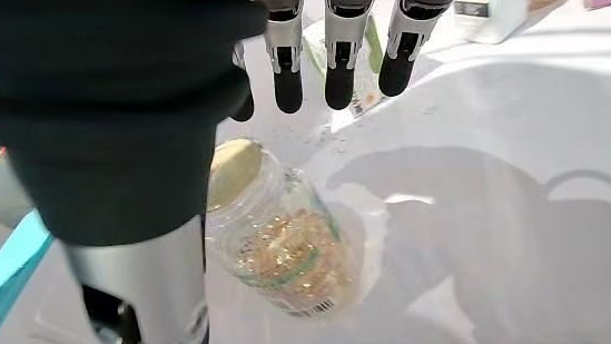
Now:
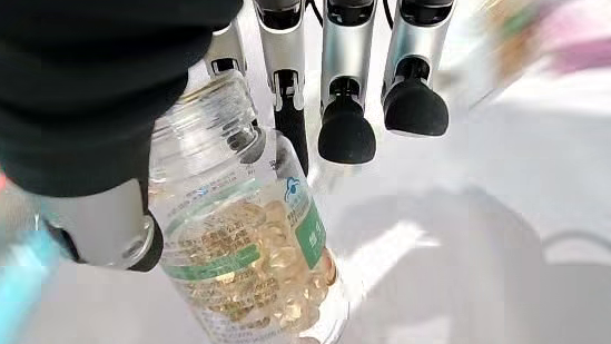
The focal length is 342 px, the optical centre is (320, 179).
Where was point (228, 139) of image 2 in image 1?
moved
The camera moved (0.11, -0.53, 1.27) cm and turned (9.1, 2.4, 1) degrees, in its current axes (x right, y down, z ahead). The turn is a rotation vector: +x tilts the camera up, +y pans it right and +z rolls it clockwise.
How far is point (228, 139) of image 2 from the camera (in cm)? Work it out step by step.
Match in image 1: it moved, so can't triangulate
Estimated depth: about 8.1 cm
